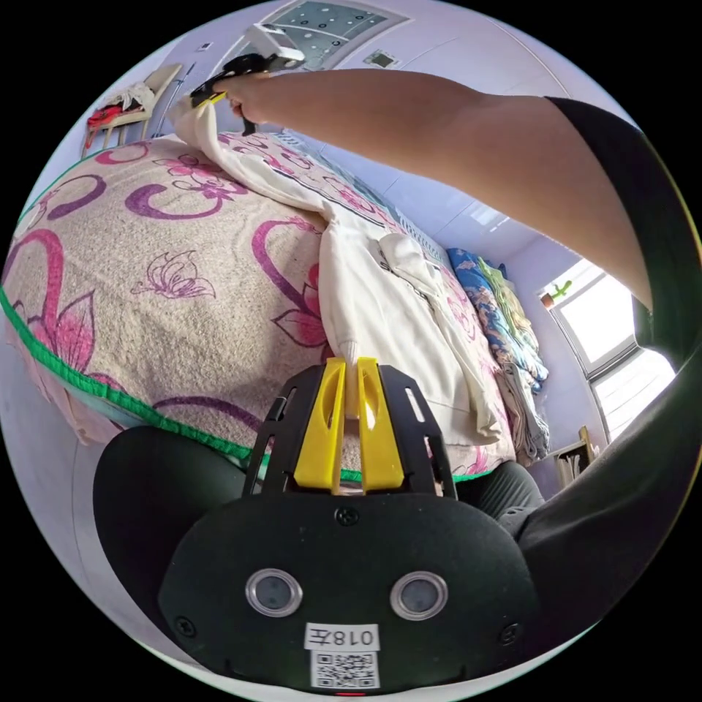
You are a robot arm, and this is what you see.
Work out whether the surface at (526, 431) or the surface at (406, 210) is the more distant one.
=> the surface at (406, 210)
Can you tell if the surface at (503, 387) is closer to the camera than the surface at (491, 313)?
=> yes
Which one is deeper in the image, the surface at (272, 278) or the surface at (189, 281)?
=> the surface at (272, 278)
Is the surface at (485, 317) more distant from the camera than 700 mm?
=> yes
